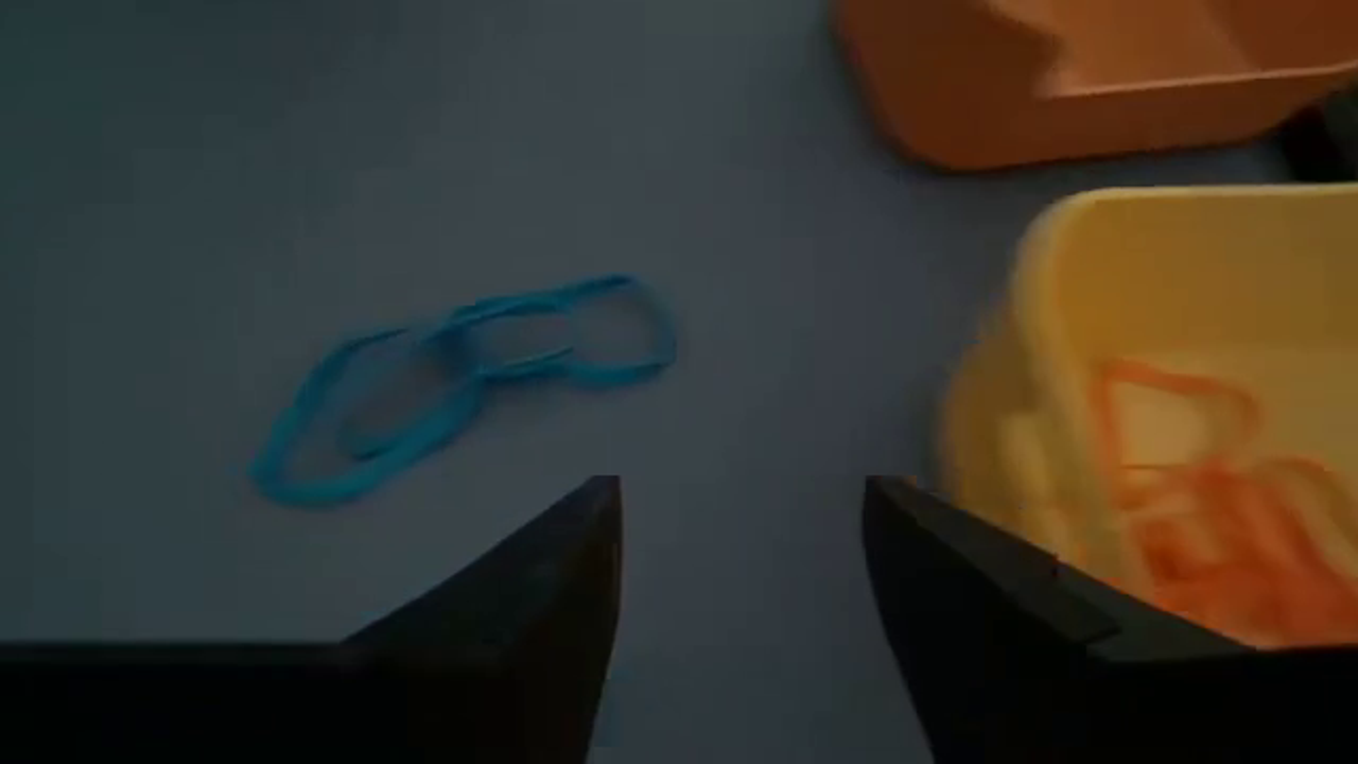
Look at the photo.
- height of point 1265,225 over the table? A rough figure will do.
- Roughly 7 centimetres.
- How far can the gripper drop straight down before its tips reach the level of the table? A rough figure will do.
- Roughly 10 centimetres.
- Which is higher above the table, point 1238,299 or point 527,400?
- Point 1238,299.
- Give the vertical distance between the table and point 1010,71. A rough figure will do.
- Roughly 6 centimetres.
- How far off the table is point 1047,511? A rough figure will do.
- Roughly 6 centimetres.
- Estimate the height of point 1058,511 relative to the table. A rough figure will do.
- Roughly 6 centimetres.
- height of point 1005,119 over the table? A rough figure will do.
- Roughly 4 centimetres.
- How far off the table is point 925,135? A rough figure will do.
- Roughly 2 centimetres.
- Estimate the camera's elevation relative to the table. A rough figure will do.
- Roughly 20 centimetres.
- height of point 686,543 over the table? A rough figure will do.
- Roughly 0 centimetres.
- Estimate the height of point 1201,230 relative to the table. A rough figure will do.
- Roughly 7 centimetres.
